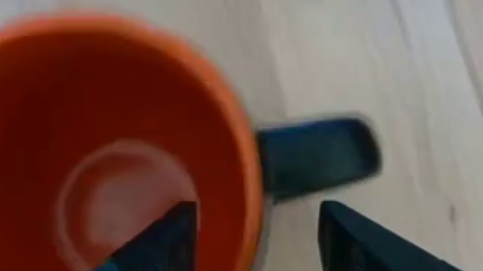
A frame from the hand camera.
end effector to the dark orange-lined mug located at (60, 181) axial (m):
0.06
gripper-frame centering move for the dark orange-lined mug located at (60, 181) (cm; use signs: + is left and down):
[+7, +2]
